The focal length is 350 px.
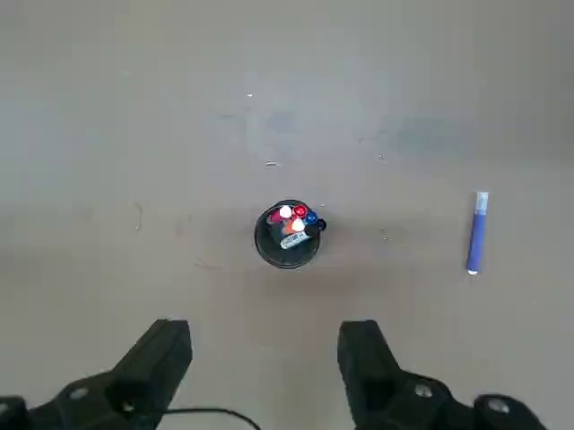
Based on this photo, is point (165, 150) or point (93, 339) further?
point (93, 339)

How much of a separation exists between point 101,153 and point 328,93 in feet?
1.242

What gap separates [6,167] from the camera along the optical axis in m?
0.576

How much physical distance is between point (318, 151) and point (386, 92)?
5.31 inches

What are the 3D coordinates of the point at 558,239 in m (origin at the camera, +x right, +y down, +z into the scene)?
(0.428, 0.033, 0.547)

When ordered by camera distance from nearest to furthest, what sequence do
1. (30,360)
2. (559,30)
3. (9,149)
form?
(559,30), (9,149), (30,360)

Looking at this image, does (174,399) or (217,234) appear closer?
(217,234)

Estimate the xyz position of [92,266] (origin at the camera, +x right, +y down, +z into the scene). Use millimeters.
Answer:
(-341, 83, 596)

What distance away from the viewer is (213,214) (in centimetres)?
57.0

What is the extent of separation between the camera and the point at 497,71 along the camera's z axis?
1.685ft

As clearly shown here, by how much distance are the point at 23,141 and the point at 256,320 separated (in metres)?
0.489

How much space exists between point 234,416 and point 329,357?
20.8cm

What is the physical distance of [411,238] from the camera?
56.0 cm

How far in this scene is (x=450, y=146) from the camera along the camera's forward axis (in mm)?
534

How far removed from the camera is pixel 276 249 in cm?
48.0

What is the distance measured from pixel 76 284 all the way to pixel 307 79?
0.523 meters

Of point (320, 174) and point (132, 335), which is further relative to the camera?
point (132, 335)

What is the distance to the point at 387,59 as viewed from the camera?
0.520m

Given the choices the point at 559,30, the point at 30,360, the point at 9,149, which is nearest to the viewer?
the point at 559,30

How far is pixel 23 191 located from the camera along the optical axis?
582mm

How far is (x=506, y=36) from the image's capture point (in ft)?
1.660

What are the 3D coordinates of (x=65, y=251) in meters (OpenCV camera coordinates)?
(-0.388, 0.056, 0.595)

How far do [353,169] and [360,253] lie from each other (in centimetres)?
13.7
